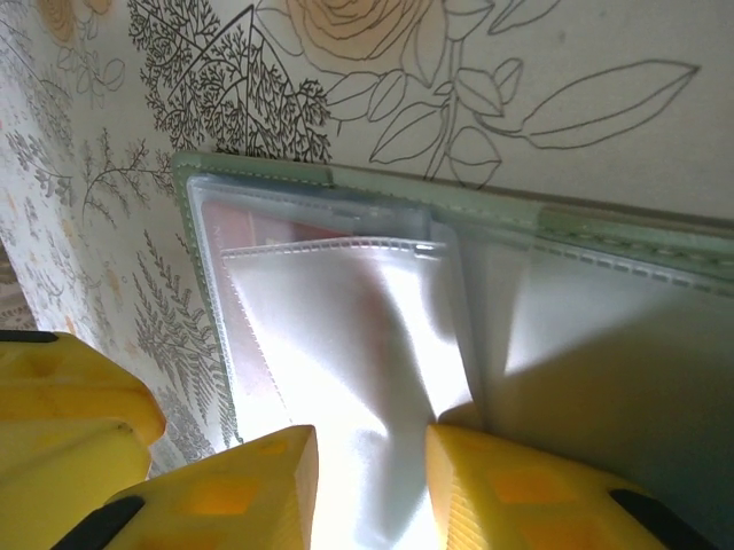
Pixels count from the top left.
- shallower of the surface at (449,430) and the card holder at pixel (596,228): The card holder at pixel (596,228)
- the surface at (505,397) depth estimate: 7.8 centimetres
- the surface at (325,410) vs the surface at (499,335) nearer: The surface at (499,335)
